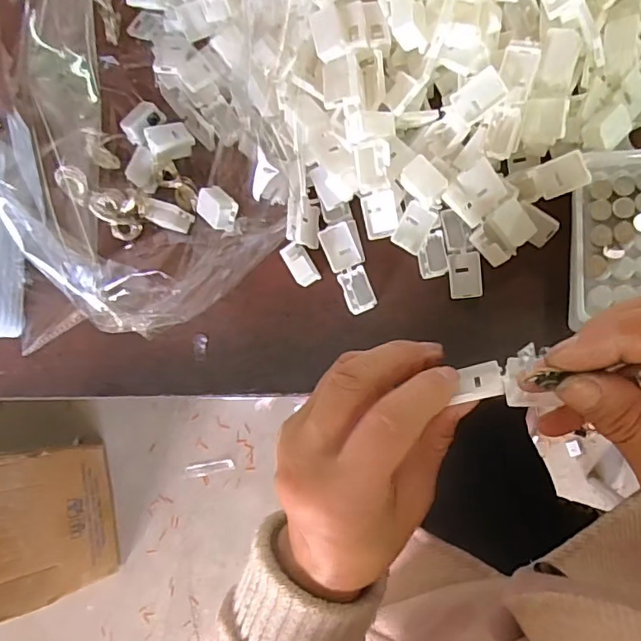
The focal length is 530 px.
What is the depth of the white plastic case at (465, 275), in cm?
32.9
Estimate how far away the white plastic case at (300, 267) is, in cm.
34.1
